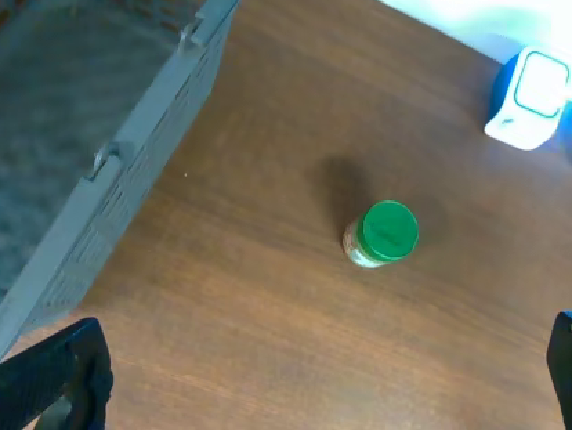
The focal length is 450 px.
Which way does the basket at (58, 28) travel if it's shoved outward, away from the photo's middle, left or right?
Left.

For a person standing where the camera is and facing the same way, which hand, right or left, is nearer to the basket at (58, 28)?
Left.

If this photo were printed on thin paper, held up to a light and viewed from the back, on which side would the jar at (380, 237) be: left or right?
Left.

